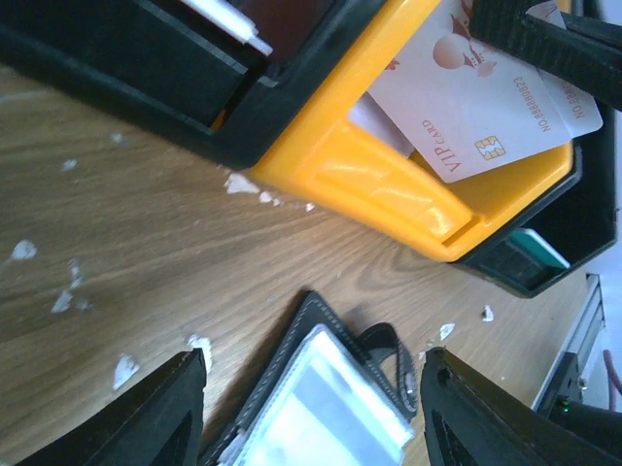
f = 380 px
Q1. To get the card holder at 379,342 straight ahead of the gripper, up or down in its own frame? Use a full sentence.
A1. For pointing at the card holder at 379,342, the required vertical shift in the gripper's own frame is down.

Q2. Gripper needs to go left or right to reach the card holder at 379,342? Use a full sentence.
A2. In this image, the card holder at 379,342 sits on the gripper's right.

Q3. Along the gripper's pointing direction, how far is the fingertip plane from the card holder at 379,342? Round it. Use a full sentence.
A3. Counting only the direction the gripper points, the card holder at 379,342 is ahead of the jaw tips by 0.07 meters.

